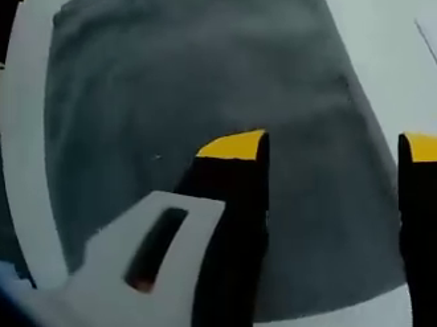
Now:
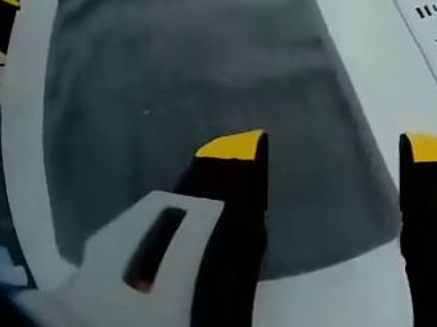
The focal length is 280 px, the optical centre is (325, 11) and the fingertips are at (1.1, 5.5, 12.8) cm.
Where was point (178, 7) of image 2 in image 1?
[184, 34]
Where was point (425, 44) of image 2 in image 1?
out of view
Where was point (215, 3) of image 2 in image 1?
[224, 31]
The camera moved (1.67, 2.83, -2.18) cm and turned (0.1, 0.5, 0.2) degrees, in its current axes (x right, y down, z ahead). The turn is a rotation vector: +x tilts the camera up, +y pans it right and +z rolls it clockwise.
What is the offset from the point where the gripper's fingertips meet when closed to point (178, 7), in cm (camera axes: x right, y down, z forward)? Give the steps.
In image 1: (184, 34)
Lens distortion: too large to triangulate
Depth ≈ 26.9 cm
Right of the camera ≈ -15.7 cm
Down from the camera ≈ -0.4 cm
Offset = (right, down, depth) - fingertips = (-15.7, -0.4, 26.9) - (1.1, 5.5, 12.8) = (-16.8, -5.9, 14.1) cm
If I closed now, would that point be between the fingertips? no
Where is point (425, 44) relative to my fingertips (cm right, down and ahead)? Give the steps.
In image 1: out of view, so can't triangulate
Depth ≈ 26.8 cm
Right of the camera ≈ 10.1 cm
Down from the camera ≈ 3.3 cm
Offset = (right, down, depth) - fingertips = (10.1, 3.3, 26.8) - (1.1, 5.5, 12.8) = (9.0, -2.2, 14.0) cm
If I closed now, would that point be between the fingertips? no
